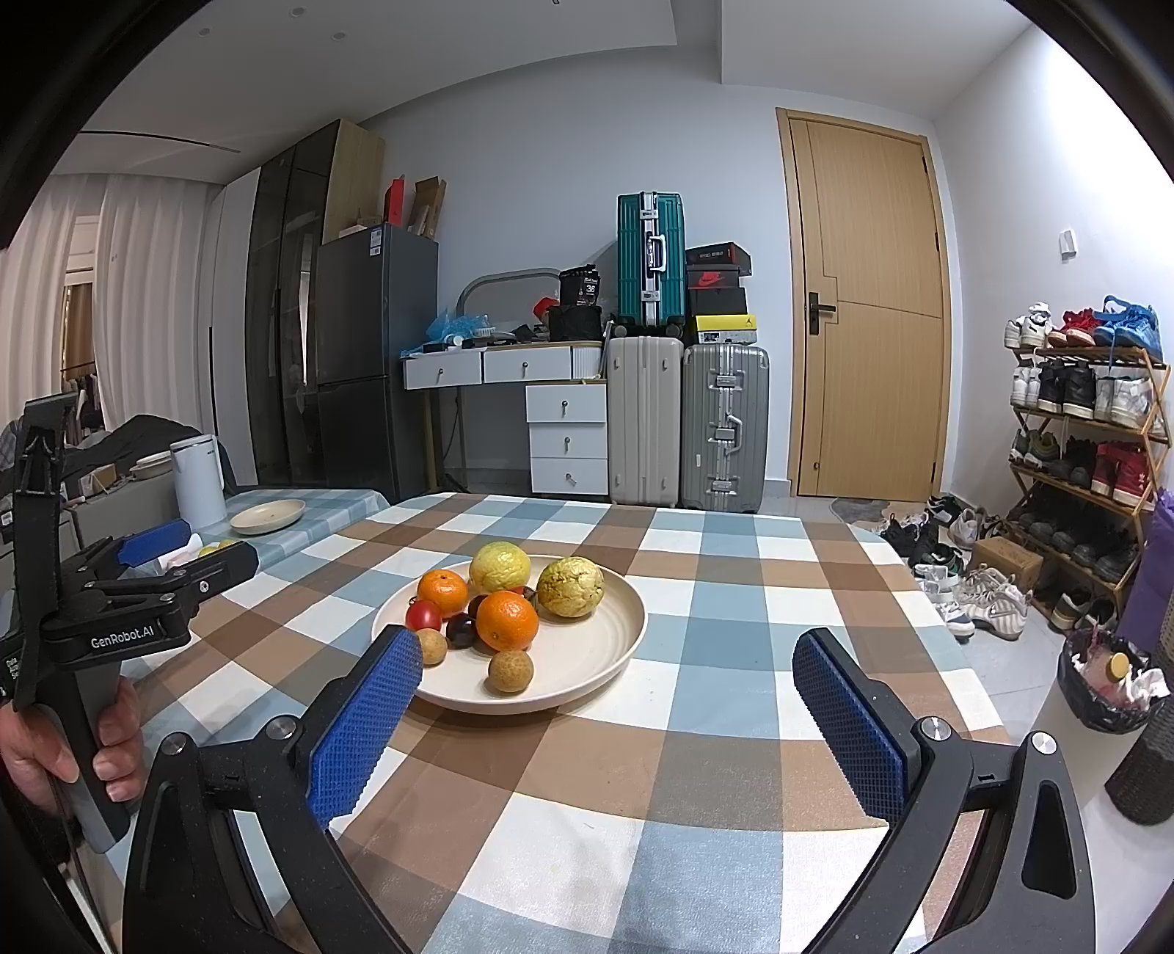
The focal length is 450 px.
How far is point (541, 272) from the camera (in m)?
2.11
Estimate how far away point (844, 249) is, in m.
1.88
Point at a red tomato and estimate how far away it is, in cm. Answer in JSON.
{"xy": [422, 614], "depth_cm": 30.3}
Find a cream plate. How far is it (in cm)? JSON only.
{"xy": [263, 518], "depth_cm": 80.3}
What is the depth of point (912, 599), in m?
0.35
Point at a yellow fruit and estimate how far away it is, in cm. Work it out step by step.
Pixel: (499, 564)
Edges: (469, 571), (529, 560)
Apparent size = sqrt((529 - 469)^2 + (571 - 560)^2) = 61 px
Actual size: about 5.0 cm
Distance from the camera = focal length * actual size / apparent size = 450 * 5.0 / 61 = 36.9 cm
